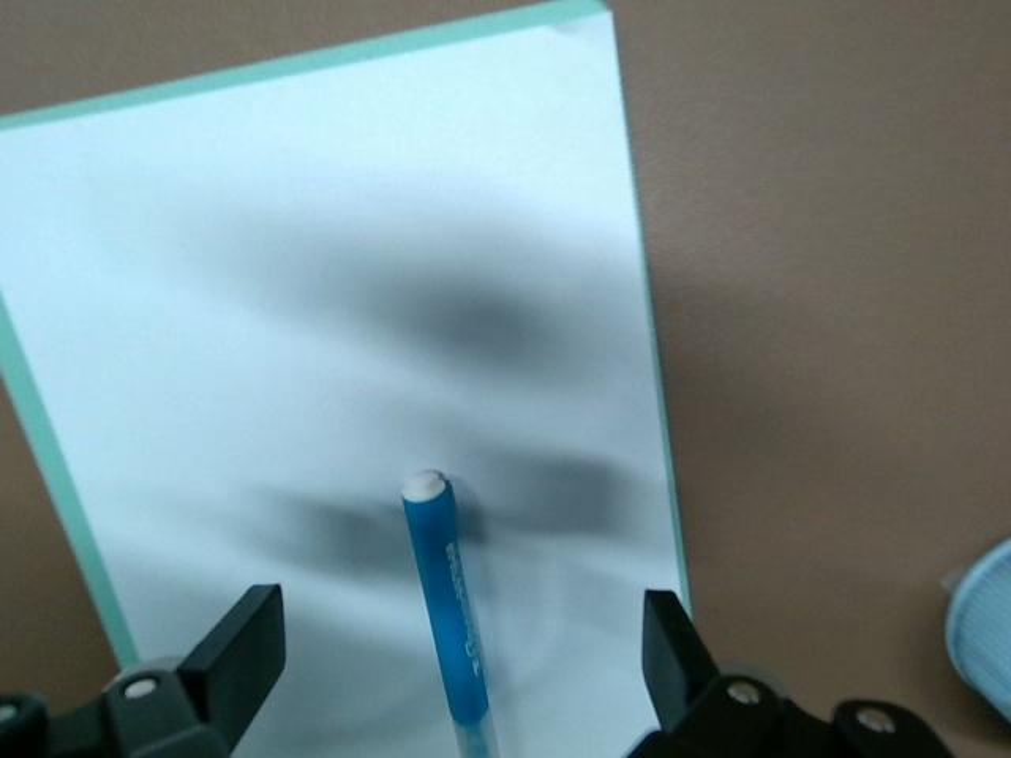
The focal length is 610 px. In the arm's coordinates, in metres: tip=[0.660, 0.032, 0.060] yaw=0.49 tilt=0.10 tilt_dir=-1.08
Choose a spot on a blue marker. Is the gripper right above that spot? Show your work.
Blue marker: at (430, 506)
Where the gripper would land: (477, 512)
Offset right in the image ≈ -0.015 m
Offset up in the image ≈ 0.008 m
Image right, in the arm's axes = (cos(yaw), sin(yaw)) = (cos(0.49), sin(0.49)) = (0.882, 0.471)
Image up, in the arm's axes = (-sin(yaw), cos(yaw)) = (-0.471, 0.882)
Move = offset right · image right + offset up · image up = -0.015 · (0.882, 0.471) + 0.008 · (-0.471, 0.882) = (-0.017, 0.000) m
New position = tip + move = (0.660, 0.032) + (-0.017, 0.000) = (0.643, 0.032) m
Distance to move = √((-0.017)² + 0.000²) = 0.017 m
Lined up (within 0.02 m)? 0.017 < 0.02, so yes
